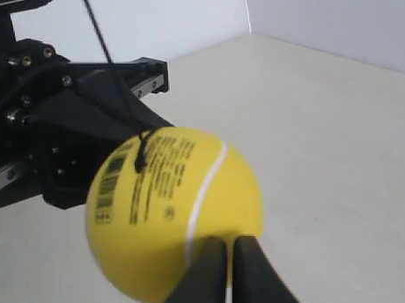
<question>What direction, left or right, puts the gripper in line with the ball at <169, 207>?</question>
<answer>left</answer>
